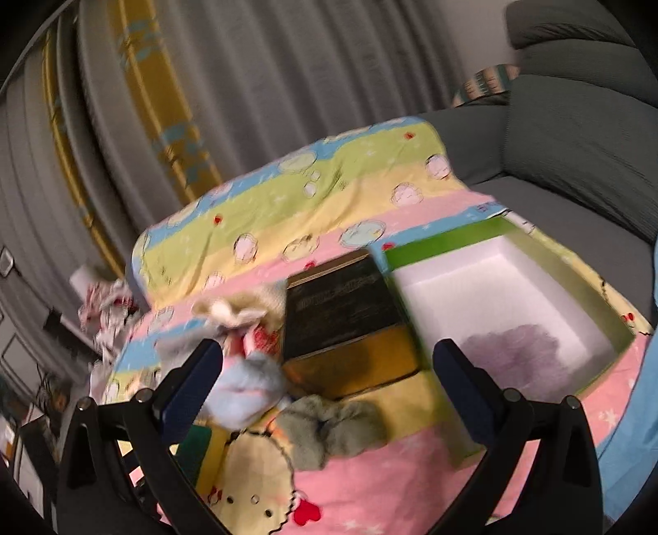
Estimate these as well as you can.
Can you see whether the surface at (173, 406) or the surface at (343, 351) is farther from the camera?

The surface at (343, 351).

Depth to the surface at (310, 354), please. Roughly is fine.

21 cm.

Need the farther of the surface at (397, 181) and the surface at (288, 127) from the camera.

The surface at (288, 127).

camera to the surface at (274, 96) distance pls
Roughly is fine.

83 cm.

